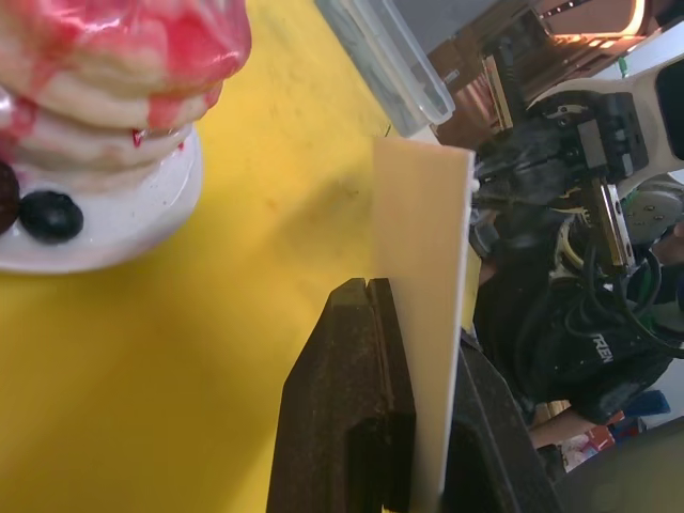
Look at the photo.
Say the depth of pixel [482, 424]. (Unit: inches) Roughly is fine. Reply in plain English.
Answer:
Seen from the camera, pixel [482, 424] lies at a depth of 2in.
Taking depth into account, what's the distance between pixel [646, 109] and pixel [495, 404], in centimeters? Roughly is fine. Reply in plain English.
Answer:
Taking depth into account, pixel [646, 109] and pixel [495, 404] are 17cm apart.
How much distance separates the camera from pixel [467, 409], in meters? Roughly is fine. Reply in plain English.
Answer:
Along the camera's viewing axis, pixel [467, 409] is 0.06m out.
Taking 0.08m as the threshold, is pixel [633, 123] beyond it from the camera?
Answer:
yes
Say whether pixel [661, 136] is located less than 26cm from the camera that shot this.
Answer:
yes
